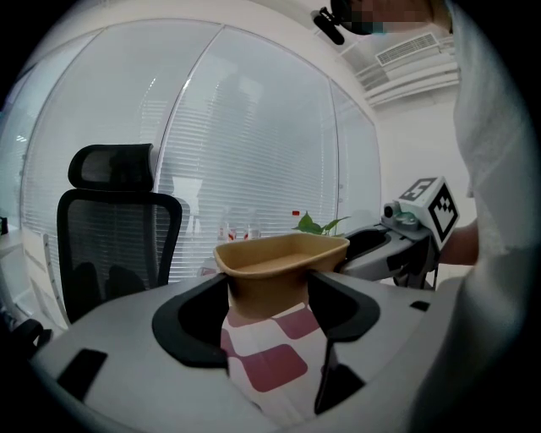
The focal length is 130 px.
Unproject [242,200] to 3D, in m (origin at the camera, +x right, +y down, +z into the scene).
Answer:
(-0.114, -0.066, 0.556)

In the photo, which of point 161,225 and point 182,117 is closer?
point 161,225

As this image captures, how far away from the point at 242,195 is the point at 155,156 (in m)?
0.39

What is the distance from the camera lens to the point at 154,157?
14.27 inches

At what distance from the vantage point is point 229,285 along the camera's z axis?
84 mm

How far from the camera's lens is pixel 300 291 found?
9.4 cm

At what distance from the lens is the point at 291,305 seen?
94mm

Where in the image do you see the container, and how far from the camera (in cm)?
(284, 254), 16.3 cm

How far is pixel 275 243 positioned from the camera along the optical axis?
0.16m

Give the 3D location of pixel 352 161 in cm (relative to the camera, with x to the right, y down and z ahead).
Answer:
(72.4, -47.0, 93.3)

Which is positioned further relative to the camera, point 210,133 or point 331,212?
point 331,212

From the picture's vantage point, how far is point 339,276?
0.07 m

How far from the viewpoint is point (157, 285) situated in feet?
0.88

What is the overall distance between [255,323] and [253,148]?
2.089 feet

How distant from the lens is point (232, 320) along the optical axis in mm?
201

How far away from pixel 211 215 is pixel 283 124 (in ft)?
1.99

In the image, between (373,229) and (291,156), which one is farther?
(291,156)

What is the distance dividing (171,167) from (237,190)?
11.45 inches
